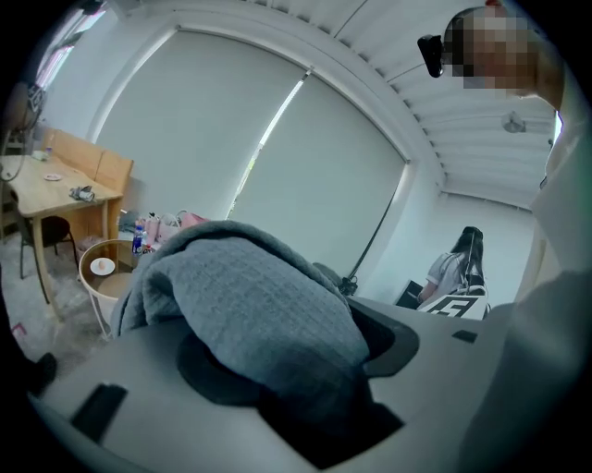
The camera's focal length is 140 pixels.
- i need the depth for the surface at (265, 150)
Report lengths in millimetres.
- Estimated at 1104mm.
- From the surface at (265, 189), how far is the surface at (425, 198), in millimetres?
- I'd say 2321mm.
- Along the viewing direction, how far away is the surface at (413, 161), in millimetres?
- Around 1569mm.
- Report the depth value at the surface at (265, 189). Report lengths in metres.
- The camera is 1.206m from the surface at (265, 189).
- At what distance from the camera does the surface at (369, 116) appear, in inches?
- 49.3in or so.
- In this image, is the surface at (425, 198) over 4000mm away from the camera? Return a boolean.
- False
